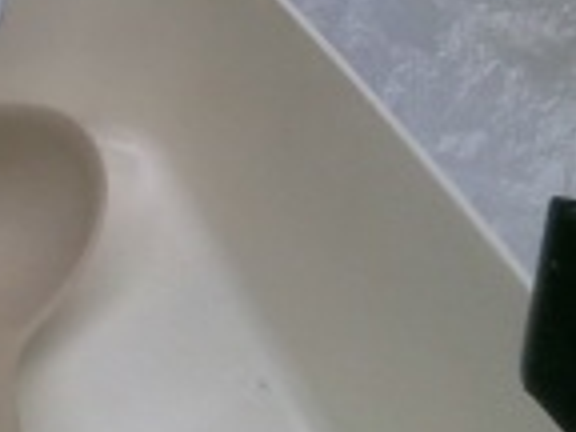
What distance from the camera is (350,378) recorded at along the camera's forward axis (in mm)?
262

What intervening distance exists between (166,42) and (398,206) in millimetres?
103

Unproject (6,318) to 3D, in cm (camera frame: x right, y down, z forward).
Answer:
(-8.2, 3.0, 24.5)

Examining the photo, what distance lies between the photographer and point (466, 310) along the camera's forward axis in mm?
222

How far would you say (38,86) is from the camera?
0.963 ft

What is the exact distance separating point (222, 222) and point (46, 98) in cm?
7.6

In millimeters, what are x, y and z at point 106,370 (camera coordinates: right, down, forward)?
(-56, 48, 265)

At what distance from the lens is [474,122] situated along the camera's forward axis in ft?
1.27

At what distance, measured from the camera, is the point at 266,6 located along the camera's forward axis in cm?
25.5

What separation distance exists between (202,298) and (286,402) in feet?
0.14

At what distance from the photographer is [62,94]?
0.30m

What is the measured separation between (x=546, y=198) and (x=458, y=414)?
0.16 metres

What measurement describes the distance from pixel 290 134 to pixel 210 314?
0.222 feet

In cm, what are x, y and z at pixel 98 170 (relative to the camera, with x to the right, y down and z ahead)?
(-5.9, -1.4, 26.5)

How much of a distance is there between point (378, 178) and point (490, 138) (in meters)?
0.16

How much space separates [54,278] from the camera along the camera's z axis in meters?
0.26

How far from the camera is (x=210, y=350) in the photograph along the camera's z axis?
281mm

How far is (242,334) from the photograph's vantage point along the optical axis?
0.29m
